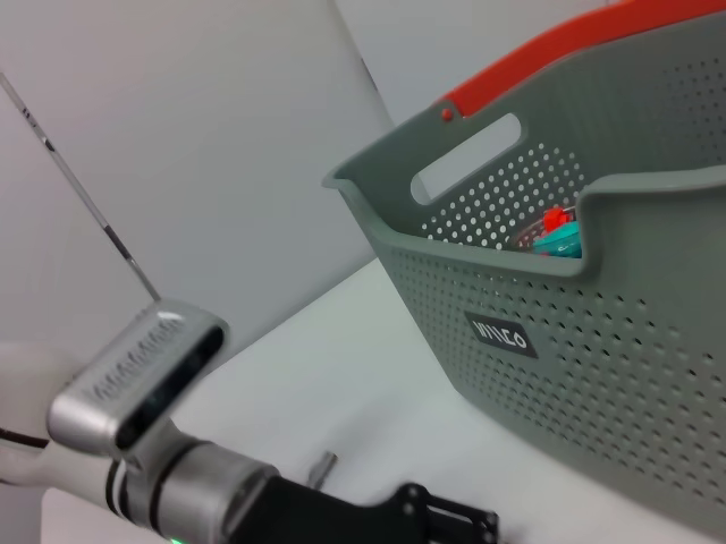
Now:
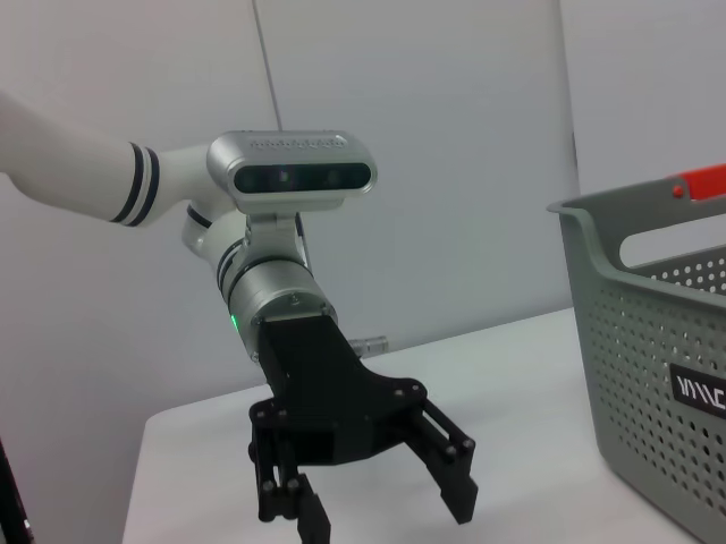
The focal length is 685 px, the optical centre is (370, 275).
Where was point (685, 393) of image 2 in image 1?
[484, 335]
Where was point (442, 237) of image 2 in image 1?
[274, 204]
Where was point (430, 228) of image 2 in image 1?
[258, 200]
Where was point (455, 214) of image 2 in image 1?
[277, 178]
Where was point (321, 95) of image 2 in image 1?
[88, 105]
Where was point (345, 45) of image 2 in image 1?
[93, 45]
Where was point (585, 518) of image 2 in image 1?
[451, 462]
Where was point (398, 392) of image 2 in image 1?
moved
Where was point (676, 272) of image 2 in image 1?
[472, 191]
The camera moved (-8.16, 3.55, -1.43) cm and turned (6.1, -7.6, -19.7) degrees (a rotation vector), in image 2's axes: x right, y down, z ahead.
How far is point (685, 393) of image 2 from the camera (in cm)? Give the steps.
In image 1: (484, 335)
Lens distortion: small
Without the rotation = (484, 335) rotated by (-6.1, 7.6, 19.7) degrees = (540, 464)
Disparity in x = 540 - 685 = -145 px
Pixels from centre = 540 - 370 = 170 px
Depth = (focal length * move right - pixels from centre * move ahead) / disparity = (685 * (-8.16) - 170 * (-1.43)) / (-145) = (-5589.6 - (-243.1)) / (-145) = -5346.5 / (-145) = 36.9 cm
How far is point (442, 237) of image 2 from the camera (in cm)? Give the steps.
In image 1: (274, 204)
Lens distortion: small
Without the rotation = (274, 204) rotated by (-6.1, 7.6, 19.7) degrees = (381, 264)
Disparity in x = 381 - 442 = -61 px
Pixels from centre = 381 - 370 = 11 px
Depth = (focal length * move right - pixels from centre * move ahead) / disparity = (685 * (-8.16) - 11 * (-1.43)) / (-61) = (-5589.6 - (-15.73)) / (-61) = -5573.87 / (-61) = 91.4 cm
